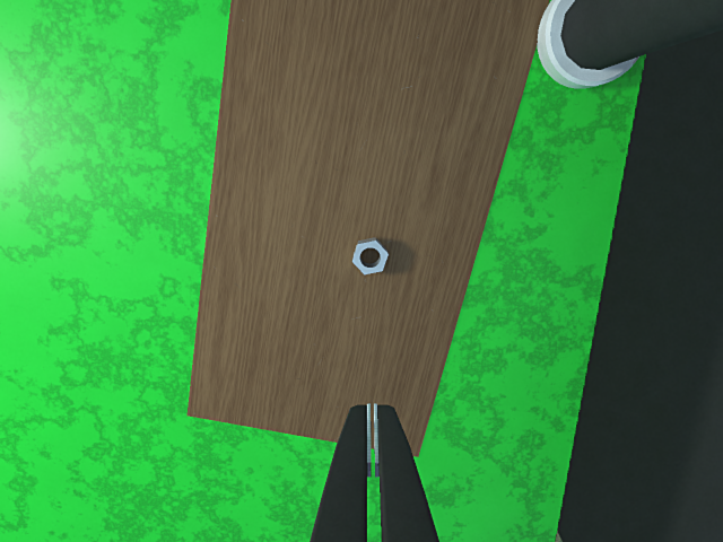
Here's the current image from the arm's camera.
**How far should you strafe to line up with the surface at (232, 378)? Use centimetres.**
Left by 15.4 cm

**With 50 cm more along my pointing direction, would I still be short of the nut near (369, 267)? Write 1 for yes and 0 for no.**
0

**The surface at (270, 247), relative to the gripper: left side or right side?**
Left

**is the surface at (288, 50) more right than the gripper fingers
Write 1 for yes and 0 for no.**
0

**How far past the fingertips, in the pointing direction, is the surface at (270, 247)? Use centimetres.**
30.4 cm

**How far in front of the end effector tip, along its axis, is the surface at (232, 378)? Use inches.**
11.8 in

